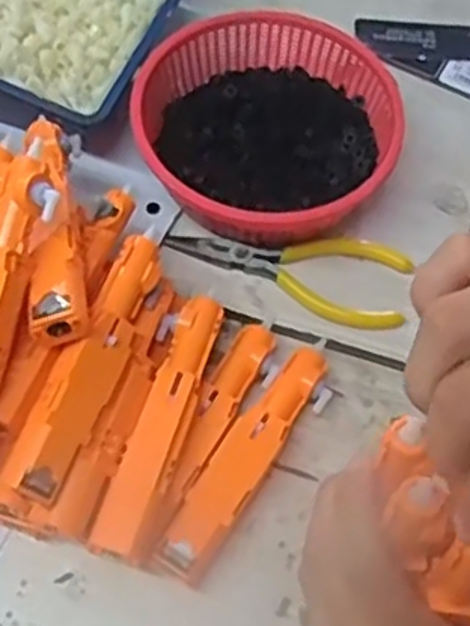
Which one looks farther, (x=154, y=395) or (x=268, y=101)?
(x=268, y=101)

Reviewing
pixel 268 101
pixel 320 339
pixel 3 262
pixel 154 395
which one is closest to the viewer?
pixel 3 262

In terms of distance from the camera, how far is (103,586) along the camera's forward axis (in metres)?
0.373

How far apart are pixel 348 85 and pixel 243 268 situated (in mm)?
126

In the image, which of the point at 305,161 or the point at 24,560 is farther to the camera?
the point at 305,161

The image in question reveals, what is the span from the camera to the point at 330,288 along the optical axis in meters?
0.429

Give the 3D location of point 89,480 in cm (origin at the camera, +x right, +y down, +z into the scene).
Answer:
(-5.9, 6.9, 35.4)

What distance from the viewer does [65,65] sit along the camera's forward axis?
1.475 feet

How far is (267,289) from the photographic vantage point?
0.428m

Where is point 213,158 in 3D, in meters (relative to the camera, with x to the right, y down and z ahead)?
(-0.011, -0.082, 0.446)

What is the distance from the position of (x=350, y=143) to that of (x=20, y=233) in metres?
0.194

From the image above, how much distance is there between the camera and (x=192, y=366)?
0.383 m

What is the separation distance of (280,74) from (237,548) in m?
0.262

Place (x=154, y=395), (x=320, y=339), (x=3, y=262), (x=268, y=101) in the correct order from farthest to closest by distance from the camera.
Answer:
1. (x=268, y=101)
2. (x=320, y=339)
3. (x=154, y=395)
4. (x=3, y=262)

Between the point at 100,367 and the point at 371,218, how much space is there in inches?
7.03

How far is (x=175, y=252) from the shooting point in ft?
1.446

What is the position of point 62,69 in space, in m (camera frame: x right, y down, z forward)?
(-0.091, -0.129, 0.449)

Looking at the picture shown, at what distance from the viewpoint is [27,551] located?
0.378 meters

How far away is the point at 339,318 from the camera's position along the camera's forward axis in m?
0.420

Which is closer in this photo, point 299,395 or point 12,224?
point 12,224

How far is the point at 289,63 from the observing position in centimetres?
47.6

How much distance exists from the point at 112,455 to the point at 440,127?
270 millimetres

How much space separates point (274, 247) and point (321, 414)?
3.49 inches
